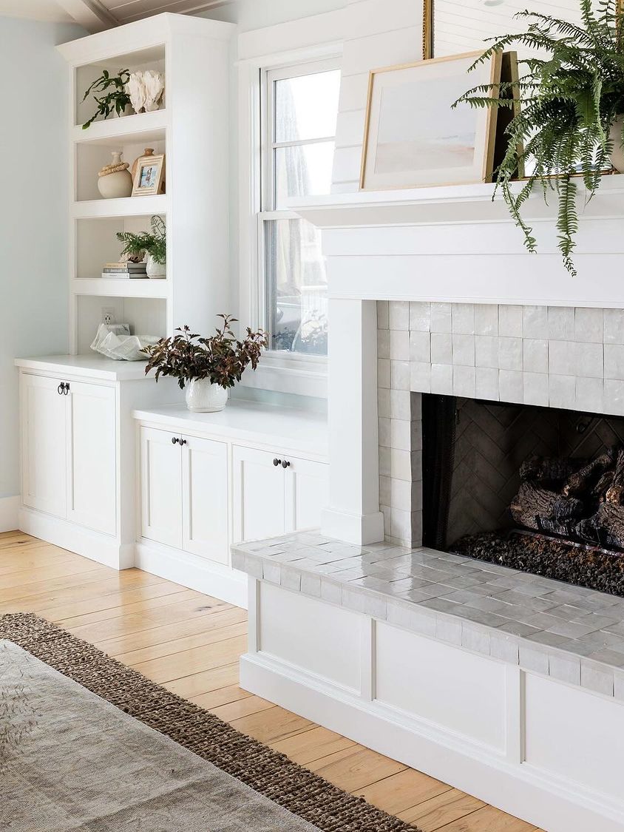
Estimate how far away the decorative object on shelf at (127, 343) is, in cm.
496.1
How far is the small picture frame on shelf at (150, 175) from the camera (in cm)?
488.7
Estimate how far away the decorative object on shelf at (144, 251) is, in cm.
489.1
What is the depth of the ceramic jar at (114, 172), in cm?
507.0
